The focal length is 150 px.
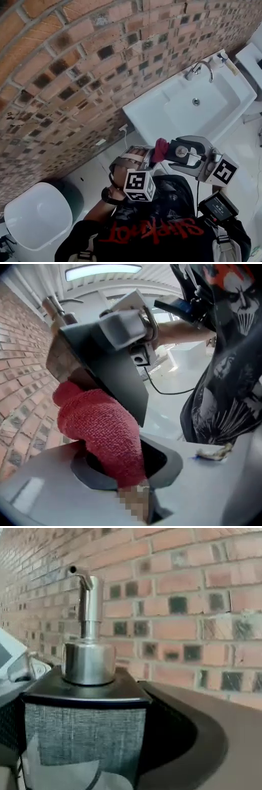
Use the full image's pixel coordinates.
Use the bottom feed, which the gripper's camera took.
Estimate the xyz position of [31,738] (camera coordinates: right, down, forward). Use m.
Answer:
(-0.056, 0.053, 0.082)

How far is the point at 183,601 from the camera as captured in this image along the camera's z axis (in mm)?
373

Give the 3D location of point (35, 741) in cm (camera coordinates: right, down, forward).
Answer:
(-5.4, 5.5, 8.3)

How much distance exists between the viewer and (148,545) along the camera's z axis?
36.7 cm

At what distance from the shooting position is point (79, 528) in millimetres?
451

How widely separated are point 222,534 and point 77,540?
531 mm

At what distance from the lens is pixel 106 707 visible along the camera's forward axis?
0.090 metres

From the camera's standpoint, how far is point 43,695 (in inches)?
3.24

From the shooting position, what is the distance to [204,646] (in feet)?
1.242

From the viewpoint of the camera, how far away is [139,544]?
1.231ft

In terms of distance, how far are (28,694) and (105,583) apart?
470 millimetres

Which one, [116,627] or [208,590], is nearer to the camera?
[208,590]

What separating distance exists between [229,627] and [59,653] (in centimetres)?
62.8

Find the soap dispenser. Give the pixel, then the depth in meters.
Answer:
(86, 744), 0.091 meters

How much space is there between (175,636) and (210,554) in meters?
0.224

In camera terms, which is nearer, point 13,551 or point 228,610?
point 228,610

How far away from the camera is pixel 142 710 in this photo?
96 millimetres

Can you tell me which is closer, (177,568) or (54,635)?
(177,568)
